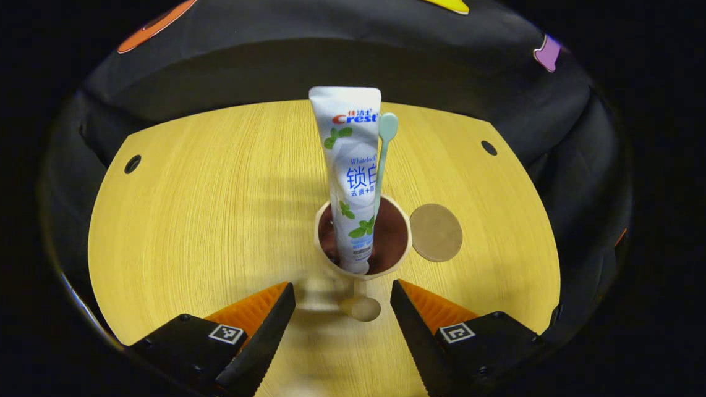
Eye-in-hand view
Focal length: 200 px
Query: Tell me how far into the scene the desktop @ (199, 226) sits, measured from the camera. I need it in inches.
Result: Roughly 8.8 in.
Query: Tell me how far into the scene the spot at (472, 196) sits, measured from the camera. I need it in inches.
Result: Roughly 13.2 in.
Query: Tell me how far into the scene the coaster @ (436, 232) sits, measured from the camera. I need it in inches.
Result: Roughly 11.1 in.
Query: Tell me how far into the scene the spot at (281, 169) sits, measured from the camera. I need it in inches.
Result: Roughly 12.0 in.
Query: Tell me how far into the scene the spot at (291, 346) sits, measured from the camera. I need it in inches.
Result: Roughly 6.7 in.
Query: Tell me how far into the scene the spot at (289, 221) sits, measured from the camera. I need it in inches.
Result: Roughly 10.2 in.
